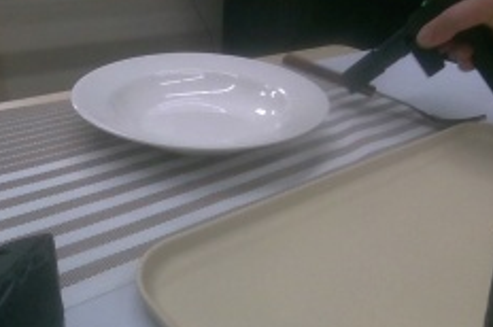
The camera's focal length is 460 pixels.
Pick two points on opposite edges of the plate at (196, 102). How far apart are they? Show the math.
Real size: about 20.7 cm
Edge pixels: (73, 102), (328, 102)
Size in the image = 328 - 73 = 255 px
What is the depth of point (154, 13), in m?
1.654
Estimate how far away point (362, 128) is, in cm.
43.4
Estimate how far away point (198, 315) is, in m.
0.228
